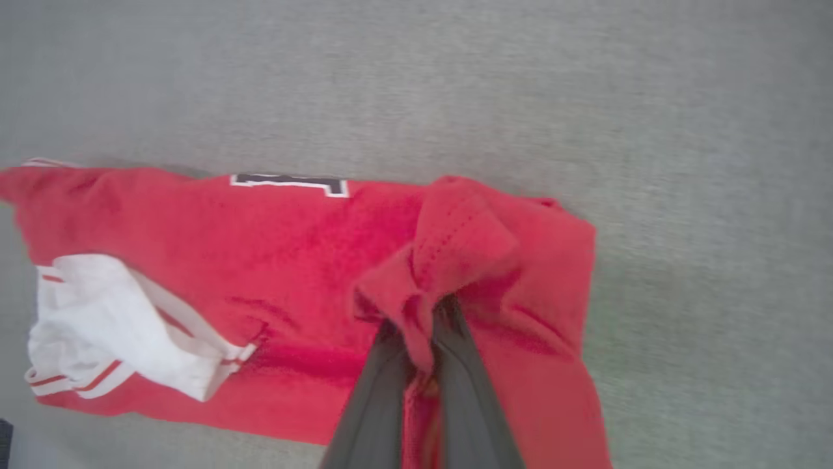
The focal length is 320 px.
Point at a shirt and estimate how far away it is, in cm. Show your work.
Location: (293, 235)
Opposite edges: (301, 442), (312, 177)
Size in the image = √((312 − 301)² + (442 − 177)²) = 265 px
True size ≈ 14.0 cm
Distance = focal length × true size / size in the image = 320 × 14.0 / 265 = 16.9 cm
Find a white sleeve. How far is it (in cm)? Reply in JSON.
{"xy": [110, 326], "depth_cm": 15.6}
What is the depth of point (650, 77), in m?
0.157
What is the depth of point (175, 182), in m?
0.177
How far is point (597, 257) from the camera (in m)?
0.149
